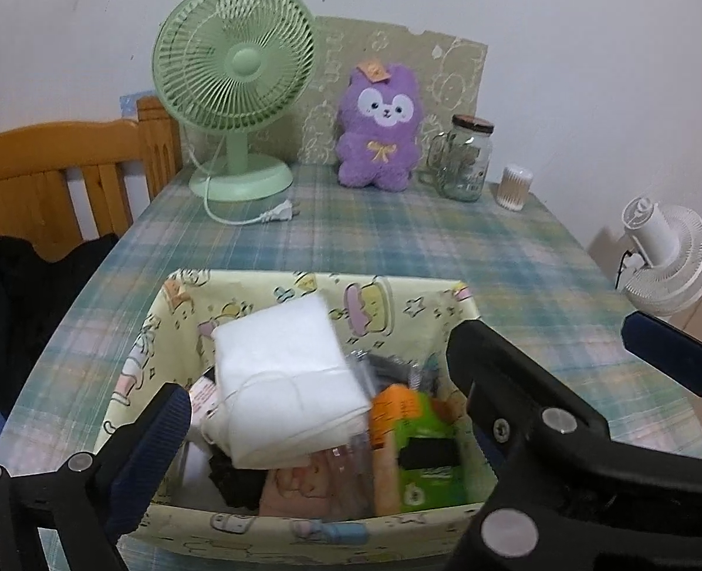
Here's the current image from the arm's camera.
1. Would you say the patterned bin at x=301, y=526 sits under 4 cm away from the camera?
No.
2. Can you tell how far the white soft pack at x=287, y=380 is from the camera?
17.4 cm.
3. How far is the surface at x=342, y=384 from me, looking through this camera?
17.8 cm.
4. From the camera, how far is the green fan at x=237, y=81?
36.5 cm.
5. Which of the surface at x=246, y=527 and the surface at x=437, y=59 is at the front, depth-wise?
The surface at x=246, y=527.
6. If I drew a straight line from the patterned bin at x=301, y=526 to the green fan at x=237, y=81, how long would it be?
43.3 cm.
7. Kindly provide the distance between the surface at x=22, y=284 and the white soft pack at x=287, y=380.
72.2 cm.
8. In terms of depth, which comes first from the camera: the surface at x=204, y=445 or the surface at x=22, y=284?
The surface at x=204, y=445.
